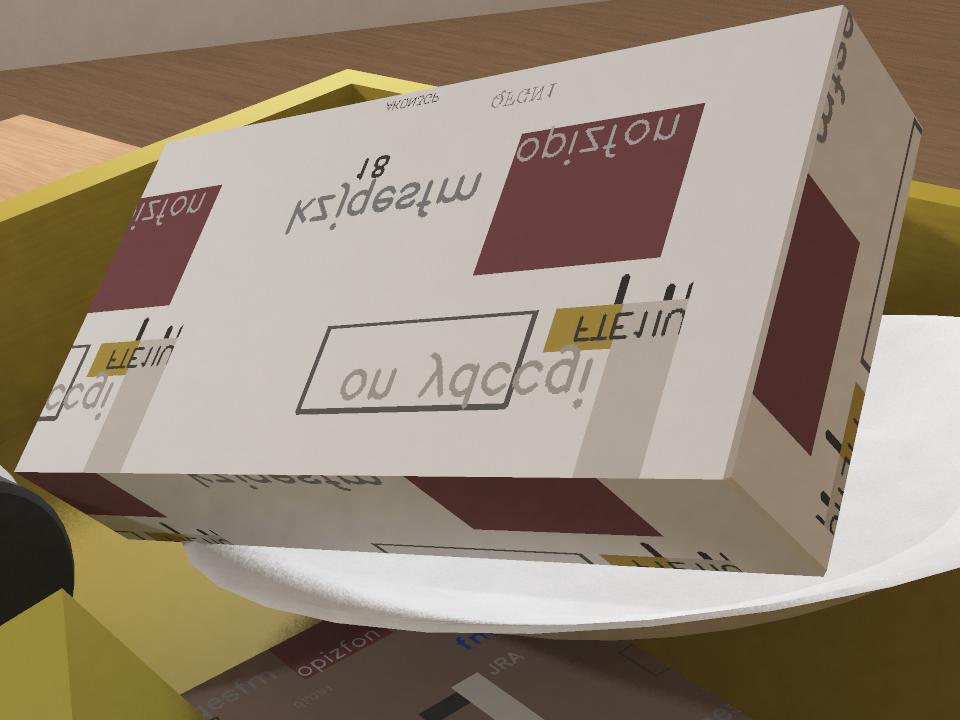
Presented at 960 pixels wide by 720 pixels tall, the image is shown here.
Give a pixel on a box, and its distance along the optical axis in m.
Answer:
[508, 315], 0.272 m

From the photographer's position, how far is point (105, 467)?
0.321 metres

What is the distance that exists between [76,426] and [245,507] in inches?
1.94

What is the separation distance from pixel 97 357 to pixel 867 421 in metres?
0.203

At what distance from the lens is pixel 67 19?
128.13 inches

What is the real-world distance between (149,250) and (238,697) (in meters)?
0.103

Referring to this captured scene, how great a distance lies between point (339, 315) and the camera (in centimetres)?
30.1

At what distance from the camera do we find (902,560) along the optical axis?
1.022 ft

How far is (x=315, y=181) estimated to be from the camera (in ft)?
1.083

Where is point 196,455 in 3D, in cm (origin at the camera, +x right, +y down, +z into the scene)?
(-5.6, 1.9, 30.5)

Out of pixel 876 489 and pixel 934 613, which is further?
pixel 934 613

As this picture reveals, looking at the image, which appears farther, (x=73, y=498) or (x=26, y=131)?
(x=26, y=131)

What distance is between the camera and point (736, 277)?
0.245 m

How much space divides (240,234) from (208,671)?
12.1 centimetres

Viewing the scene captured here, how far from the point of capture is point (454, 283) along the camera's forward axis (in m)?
0.285

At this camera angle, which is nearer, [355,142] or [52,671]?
[52,671]

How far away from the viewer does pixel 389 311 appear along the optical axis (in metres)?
0.292

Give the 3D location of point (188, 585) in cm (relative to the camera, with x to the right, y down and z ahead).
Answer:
(-8.0, 6.2, 42.5)
